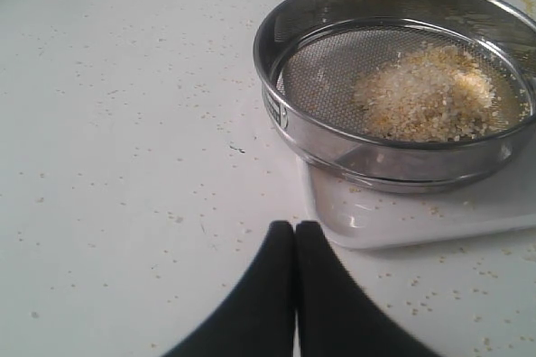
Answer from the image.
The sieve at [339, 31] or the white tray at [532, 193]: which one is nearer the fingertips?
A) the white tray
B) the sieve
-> A
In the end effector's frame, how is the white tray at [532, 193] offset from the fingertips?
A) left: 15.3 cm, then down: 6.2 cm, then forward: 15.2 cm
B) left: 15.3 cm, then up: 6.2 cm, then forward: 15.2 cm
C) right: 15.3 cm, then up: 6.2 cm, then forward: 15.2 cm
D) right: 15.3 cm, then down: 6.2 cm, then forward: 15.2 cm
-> D
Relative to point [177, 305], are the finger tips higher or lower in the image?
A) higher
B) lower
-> A
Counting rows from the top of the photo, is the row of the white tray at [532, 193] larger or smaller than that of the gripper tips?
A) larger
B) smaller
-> B
